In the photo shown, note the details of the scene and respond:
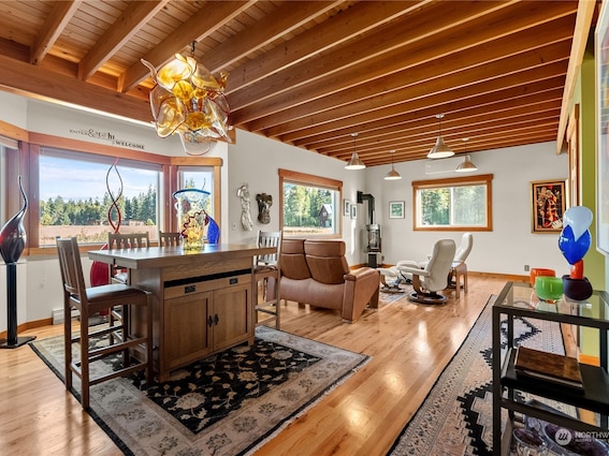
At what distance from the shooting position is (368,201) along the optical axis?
822 cm

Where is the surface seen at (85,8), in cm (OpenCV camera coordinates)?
(-179, -180, 238)

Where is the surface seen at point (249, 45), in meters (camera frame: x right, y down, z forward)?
(-0.51, -1.68, 2.76)

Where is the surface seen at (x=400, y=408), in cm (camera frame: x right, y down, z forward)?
(58, 111, 188)

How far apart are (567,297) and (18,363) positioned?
380 centimetres

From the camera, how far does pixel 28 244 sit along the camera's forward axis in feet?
10.7

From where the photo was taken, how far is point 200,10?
2445 mm

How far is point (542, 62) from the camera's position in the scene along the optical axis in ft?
10.3

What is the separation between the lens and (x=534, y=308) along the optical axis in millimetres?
1350

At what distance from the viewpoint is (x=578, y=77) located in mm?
2983

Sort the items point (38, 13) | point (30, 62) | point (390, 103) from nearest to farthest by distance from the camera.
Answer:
point (38, 13), point (30, 62), point (390, 103)

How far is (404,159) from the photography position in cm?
765

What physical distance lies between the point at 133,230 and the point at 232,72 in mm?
2517

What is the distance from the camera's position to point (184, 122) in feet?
7.89

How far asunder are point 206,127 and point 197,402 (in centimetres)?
204

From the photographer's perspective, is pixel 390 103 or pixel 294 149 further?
pixel 294 149

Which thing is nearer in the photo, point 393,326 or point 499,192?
point 393,326

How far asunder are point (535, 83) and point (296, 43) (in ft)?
9.79

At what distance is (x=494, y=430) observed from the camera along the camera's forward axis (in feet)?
4.48

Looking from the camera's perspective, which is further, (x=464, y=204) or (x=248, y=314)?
(x=464, y=204)

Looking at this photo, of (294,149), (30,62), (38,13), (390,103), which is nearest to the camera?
(38,13)

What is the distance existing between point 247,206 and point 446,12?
143 inches

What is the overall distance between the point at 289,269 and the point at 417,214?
487 centimetres
